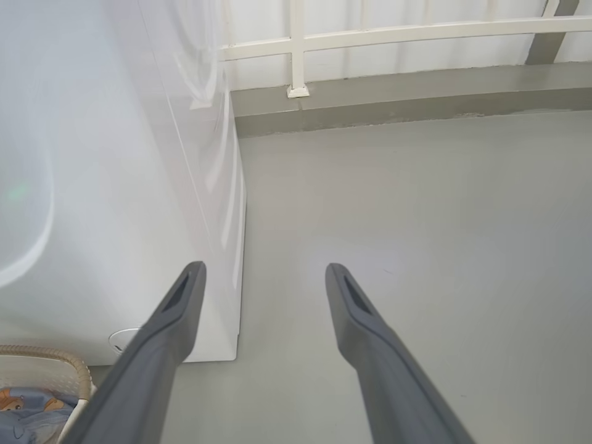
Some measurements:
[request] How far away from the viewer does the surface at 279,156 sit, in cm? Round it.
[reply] 87 centimetres
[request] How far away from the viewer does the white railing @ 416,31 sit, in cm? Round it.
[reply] 92 centimetres
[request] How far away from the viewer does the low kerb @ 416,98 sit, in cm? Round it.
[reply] 97 centimetres
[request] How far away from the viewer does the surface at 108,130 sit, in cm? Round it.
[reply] 18 centimetres
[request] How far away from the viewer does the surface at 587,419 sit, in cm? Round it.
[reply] 38 centimetres
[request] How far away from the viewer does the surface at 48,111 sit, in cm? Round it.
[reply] 17 centimetres
